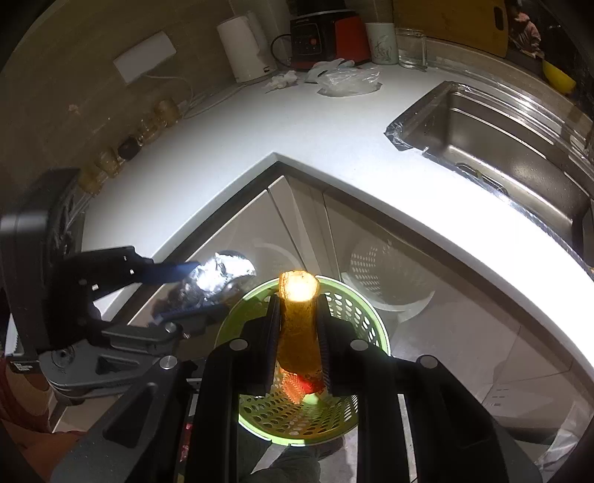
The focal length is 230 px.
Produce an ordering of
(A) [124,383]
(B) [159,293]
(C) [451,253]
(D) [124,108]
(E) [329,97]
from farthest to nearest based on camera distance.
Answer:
(D) [124,108] > (E) [329,97] > (B) [159,293] > (C) [451,253] > (A) [124,383]

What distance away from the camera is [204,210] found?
28.1 centimetres

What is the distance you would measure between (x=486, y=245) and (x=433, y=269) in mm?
81

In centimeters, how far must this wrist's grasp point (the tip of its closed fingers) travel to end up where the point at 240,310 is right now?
26.2

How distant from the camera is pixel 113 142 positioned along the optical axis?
0.511 metres

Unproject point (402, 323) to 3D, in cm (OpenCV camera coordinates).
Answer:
(22.2, 16.4, 42.2)

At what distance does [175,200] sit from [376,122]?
0.325 m

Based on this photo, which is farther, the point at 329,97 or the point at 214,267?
the point at 329,97

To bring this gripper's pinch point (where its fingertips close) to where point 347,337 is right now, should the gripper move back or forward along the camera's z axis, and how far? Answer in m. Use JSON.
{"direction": "back", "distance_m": 0.046}

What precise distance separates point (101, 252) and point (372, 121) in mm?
374

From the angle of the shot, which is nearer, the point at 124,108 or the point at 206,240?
the point at 206,240

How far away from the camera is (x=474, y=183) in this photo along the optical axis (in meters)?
0.193

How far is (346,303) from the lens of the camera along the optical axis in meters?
0.358

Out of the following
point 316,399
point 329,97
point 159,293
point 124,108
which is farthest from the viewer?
point 124,108

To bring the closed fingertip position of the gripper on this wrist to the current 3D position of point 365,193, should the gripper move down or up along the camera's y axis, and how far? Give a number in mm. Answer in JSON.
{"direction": "up", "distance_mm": 90}

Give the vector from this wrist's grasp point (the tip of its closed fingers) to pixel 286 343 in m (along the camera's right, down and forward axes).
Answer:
(-0.006, 0.018, -0.010)

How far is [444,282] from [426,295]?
0.203 feet

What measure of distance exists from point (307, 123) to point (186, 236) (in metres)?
0.252

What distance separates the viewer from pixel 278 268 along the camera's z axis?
492 millimetres

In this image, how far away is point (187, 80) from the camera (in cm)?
57.2

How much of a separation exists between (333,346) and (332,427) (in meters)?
0.285

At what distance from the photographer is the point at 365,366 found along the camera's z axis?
6.4 centimetres

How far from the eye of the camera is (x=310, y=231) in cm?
47.1

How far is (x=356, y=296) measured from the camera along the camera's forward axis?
32.2 cm

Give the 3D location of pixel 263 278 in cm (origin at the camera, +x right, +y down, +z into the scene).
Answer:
(-6.8, 7.0, 47.3)

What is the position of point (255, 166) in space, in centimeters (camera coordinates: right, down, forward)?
(-5.6, -10.9, 30.1)

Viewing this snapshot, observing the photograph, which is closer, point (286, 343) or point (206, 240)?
point (286, 343)
